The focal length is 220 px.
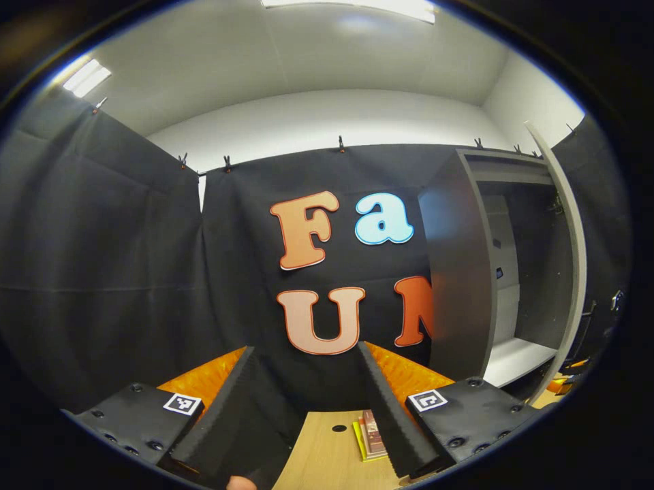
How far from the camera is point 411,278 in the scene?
79.2 centimetres

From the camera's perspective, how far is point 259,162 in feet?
3.256

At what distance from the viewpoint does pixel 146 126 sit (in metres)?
1.373

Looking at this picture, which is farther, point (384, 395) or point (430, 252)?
point (430, 252)

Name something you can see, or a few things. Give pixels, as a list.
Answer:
- cabinet door (580, 263)

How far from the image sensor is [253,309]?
0.855 meters

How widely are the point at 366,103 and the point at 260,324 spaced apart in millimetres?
1922

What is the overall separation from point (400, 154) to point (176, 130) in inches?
82.39

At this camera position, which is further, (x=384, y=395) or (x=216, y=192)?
(x=216, y=192)

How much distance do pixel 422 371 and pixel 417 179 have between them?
0.993m

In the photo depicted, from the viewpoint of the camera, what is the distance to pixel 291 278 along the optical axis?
2.823 feet

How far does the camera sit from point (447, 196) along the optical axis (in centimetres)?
48.3

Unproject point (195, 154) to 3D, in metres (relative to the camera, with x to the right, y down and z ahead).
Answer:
(-1.047, -0.856, 1.389)

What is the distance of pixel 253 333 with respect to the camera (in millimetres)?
830

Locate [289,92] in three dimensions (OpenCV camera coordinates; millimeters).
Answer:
(-300, -1624, 1545)

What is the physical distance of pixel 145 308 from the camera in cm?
44.0

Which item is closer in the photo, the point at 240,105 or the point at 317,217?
the point at 317,217

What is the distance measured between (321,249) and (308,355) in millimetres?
509
